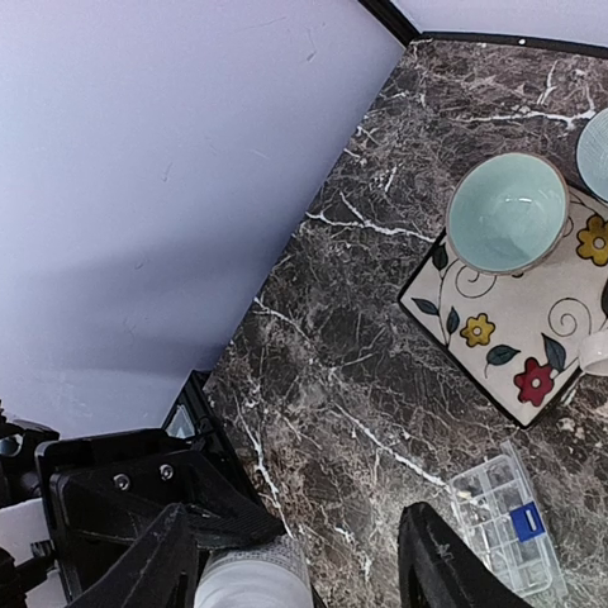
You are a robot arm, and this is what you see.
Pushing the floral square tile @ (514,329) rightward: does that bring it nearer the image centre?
no
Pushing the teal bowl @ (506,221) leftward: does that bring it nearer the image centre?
yes
